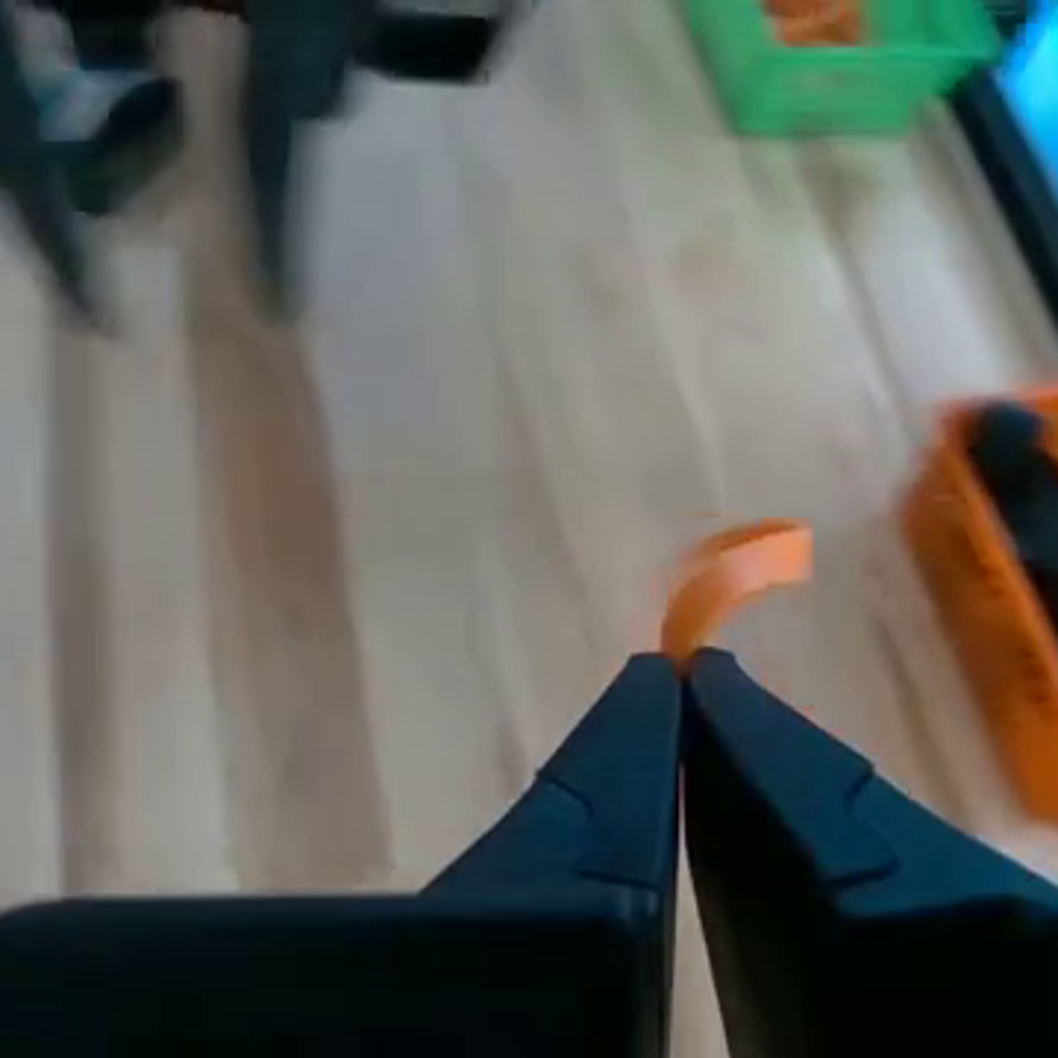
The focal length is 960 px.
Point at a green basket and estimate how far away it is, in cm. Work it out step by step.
Pixel: (797, 89)
Endpoints: (706, 67), (974, 67)
Apparent span = 974 - 706 = 268 px
Physical span ≈ 11.7 cm
Distance from the camera = focal length × physical span / apparent span = 960 × 11.7 / 268 = 41.9 cm
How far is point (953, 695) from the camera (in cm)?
34.2
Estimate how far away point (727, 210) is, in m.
0.412
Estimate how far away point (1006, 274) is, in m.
0.435
